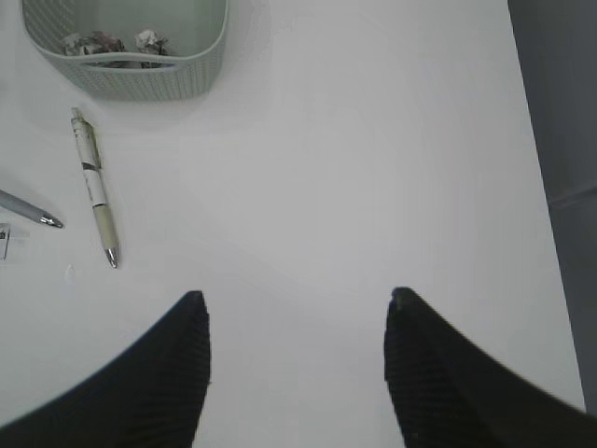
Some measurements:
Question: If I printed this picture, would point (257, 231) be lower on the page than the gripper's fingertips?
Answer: No.

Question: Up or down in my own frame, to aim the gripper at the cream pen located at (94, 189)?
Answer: Down.

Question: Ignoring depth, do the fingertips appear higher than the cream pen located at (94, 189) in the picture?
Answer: No.

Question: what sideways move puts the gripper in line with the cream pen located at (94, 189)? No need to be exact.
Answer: 17 cm left.

